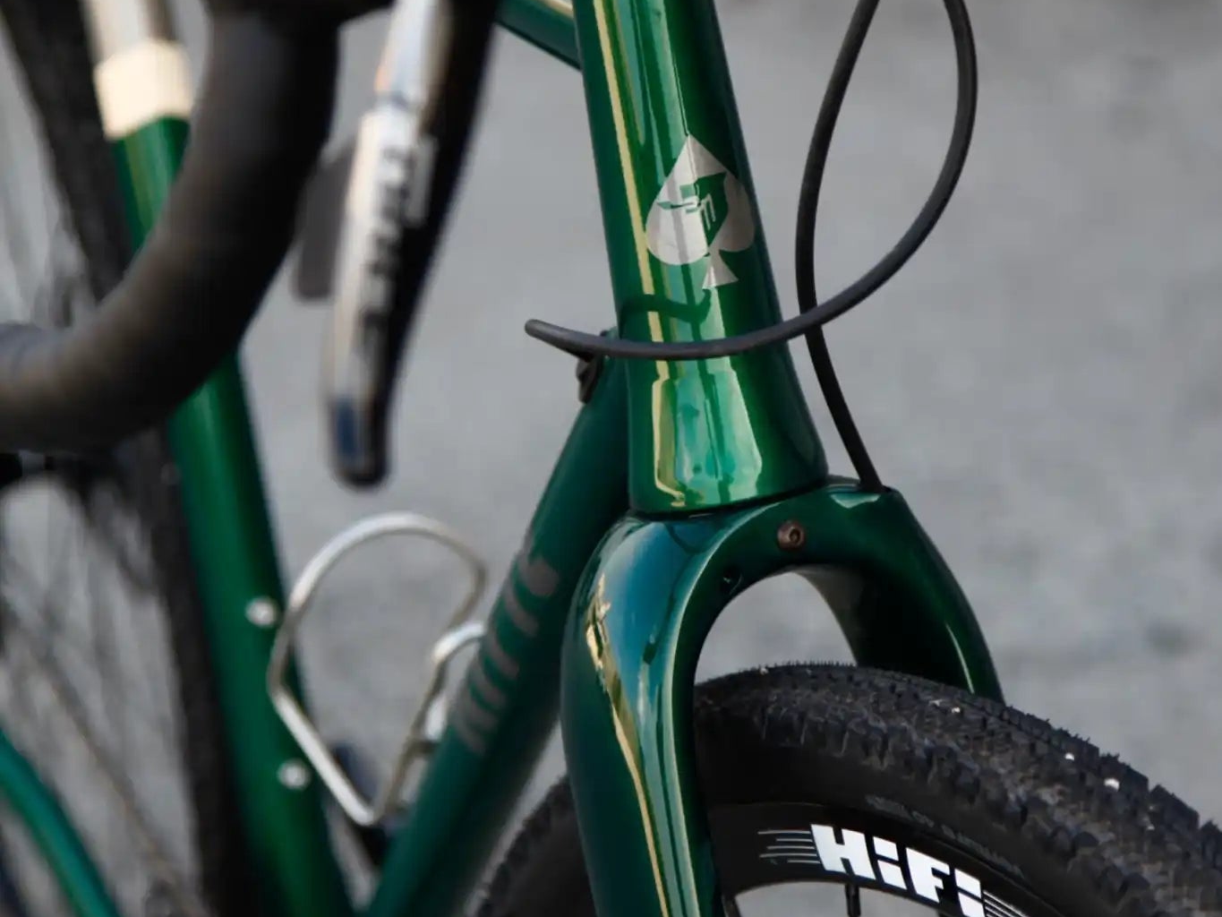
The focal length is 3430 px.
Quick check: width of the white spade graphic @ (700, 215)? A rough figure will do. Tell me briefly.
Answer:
I'd put it at 3 centimetres.
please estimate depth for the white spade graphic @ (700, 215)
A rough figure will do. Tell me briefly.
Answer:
It's about 91 centimetres away.
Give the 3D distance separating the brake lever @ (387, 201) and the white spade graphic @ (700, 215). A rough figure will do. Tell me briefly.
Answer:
It's about 19 centimetres.
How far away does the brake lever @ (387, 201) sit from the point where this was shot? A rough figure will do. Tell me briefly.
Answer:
Maybe 73 centimetres.
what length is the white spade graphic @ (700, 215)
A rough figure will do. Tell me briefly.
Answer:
Approximately 4 centimetres.
